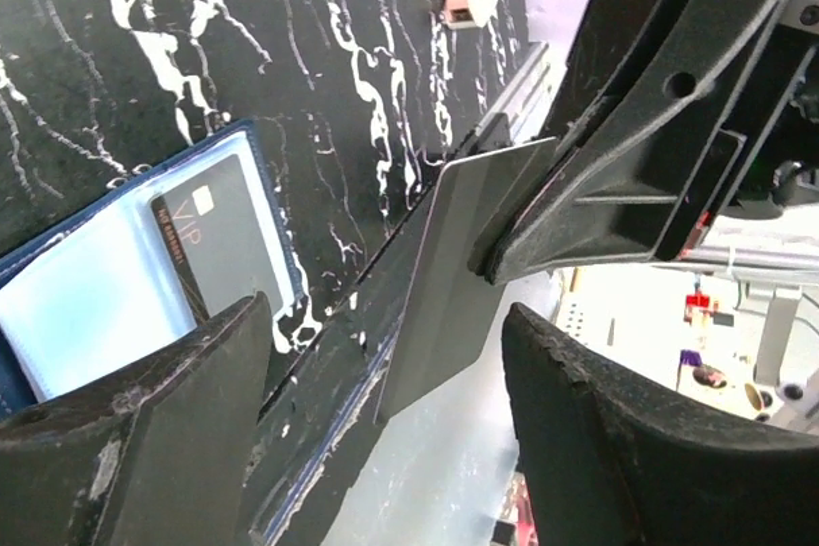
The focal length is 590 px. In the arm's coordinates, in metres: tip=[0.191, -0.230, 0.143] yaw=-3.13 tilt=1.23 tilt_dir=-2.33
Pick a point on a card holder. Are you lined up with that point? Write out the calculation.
Card holder: at (73, 306)
Going straight down, the gripper lands at: (84, 264)
Gap right in the image: about -0.006 m
Gap up in the image: about -0.013 m
Image right, in the arm's axes = (cos(yaw), sin(yaw)) = (cos(-3.13), sin(-3.13)) = (-1.000, -0.012)
Image up, in the arm's axes = (-sin(yaw), cos(yaw)) = (0.012, -1.000)
Move = gap right * image right + gap up * image up = -0.006 * (-1.000, -0.012) + (-0.013) * (0.012, -1.000) = (0.006, 0.013) m
New position = tip + move = (0.191, -0.230) + (0.006, 0.013) = (0.197, -0.217) m
Distance to move = sqrt(0.006^2 + 0.013^2) = 0.014 m
Lined up (within 0.02 m)? 0.014 < 0.02, so yes
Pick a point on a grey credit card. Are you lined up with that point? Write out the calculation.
Grey credit card: at (204, 212)
Going straight down, the gripper lands at: (84, 264)
Gap right in the image: about 0.058 m
Gap up in the image: about 0.013 m
Image right, in the arm's axes = (cos(yaw), sin(yaw)) = (cos(-3.13), sin(-3.13)) = (-1.000, -0.012)
Image up, in the arm's axes = (-sin(yaw), cos(yaw)) = (0.012, -1.000)
Move = gap right * image right + gap up * image up = 0.058 * (-1.000, -0.012) + 0.013 * (0.012, -1.000) = (-0.058, -0.014) m
New position = tip + move = (0.191, -0.230) + (-0.058, -0.014) = (0.133, -0.244) m
Distance to move = sqrt((-0.058)^2 + (-0.014)^2) = 0.060 m
Lined up (within 0.02 m)? 0.060 >= 0.02, so no
